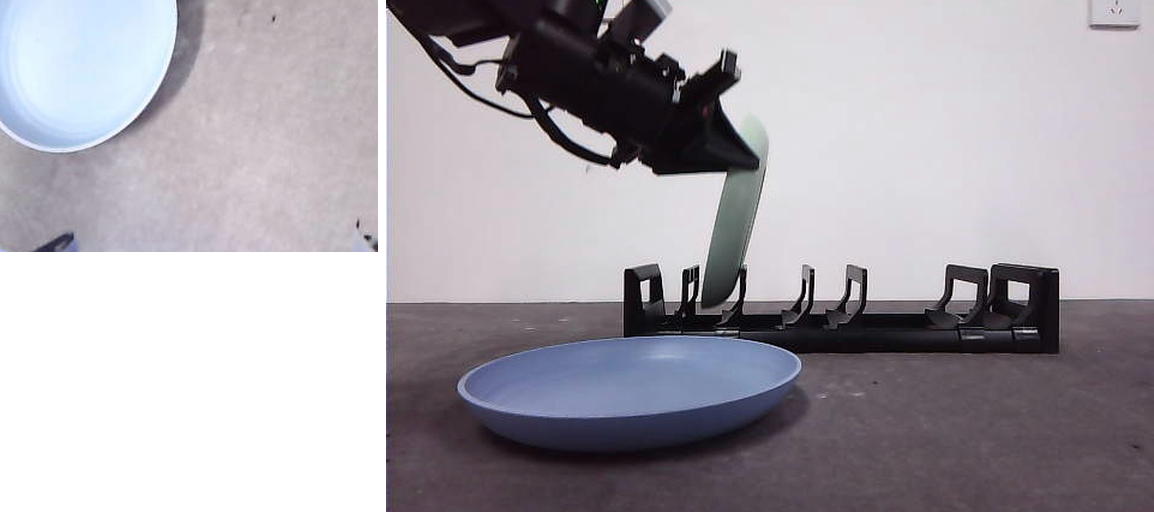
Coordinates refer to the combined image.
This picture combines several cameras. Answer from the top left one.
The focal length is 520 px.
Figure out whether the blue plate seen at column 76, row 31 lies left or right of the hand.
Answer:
left
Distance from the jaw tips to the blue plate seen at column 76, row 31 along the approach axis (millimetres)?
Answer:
349 millimetres
